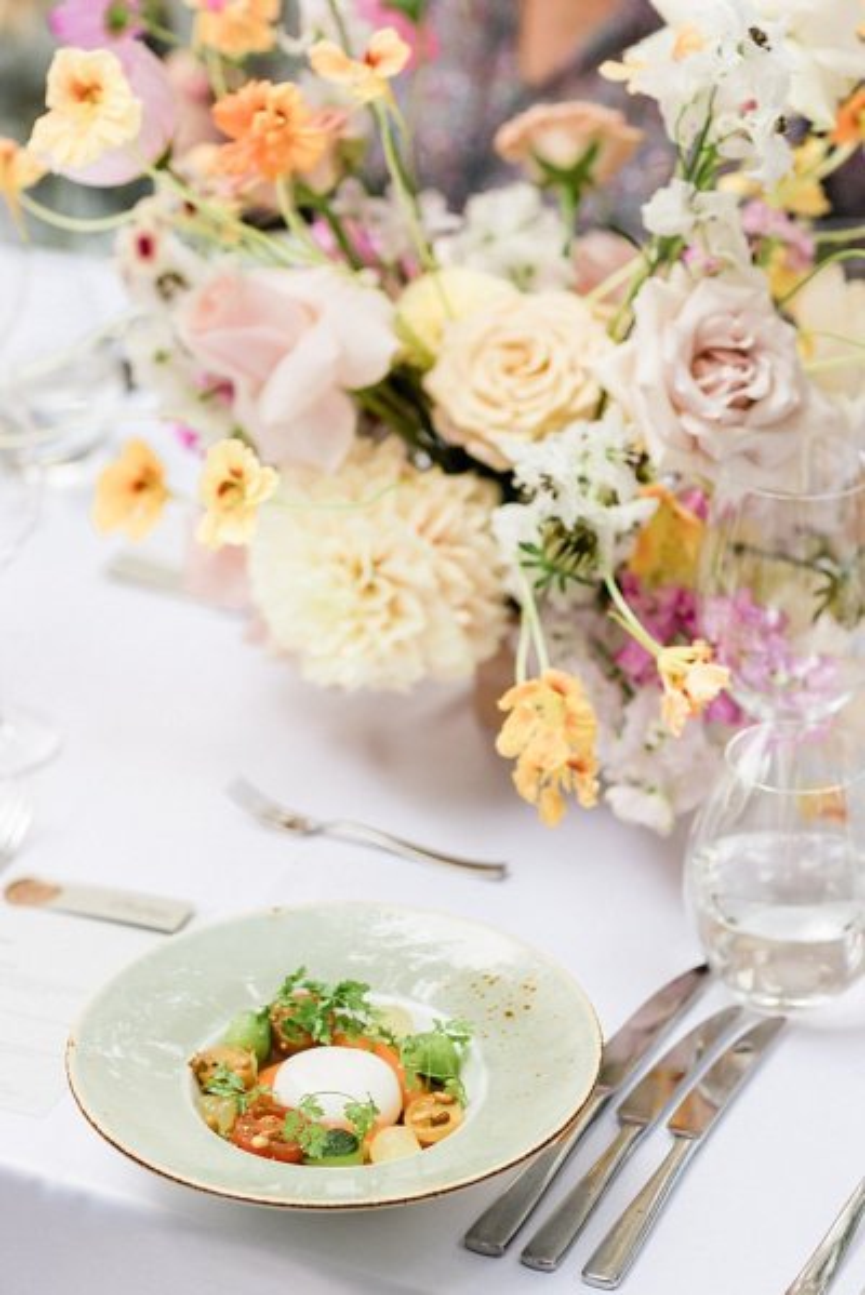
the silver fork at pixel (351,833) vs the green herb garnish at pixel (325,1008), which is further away The silver fork.
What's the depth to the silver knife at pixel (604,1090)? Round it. 1.5 m.
